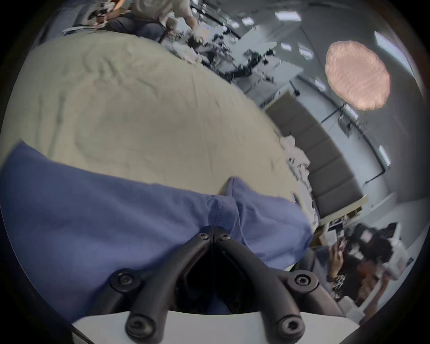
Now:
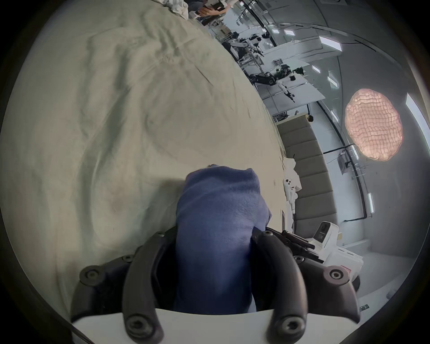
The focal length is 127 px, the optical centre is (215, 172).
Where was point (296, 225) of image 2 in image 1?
[318, 202]
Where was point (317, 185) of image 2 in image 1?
[325, 154]
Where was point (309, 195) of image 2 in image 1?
[320, 167]
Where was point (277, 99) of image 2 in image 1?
[259, 87]
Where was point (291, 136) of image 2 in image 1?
[282, 116]
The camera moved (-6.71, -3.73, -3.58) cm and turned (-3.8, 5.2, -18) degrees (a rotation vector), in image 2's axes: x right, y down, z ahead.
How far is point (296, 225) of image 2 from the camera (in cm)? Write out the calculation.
Match in image 1: (318, 202)
Lens distortion: too large to triangulate
Estimated depth ≈ 76.0 cm
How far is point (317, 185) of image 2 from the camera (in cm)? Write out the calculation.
Match in image 1: (325, 154)
Lens distortion: too large to triangulate
Estimated depth ≈ 75.3 cm
